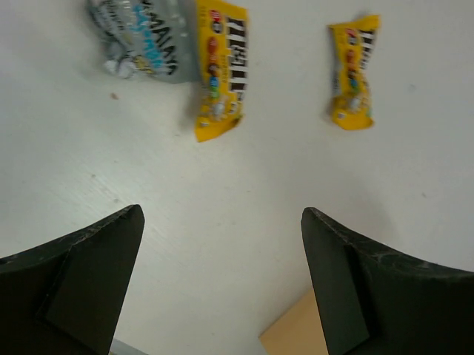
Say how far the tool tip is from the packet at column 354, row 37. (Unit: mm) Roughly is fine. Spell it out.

Two hundred ninety-seven millimetres.

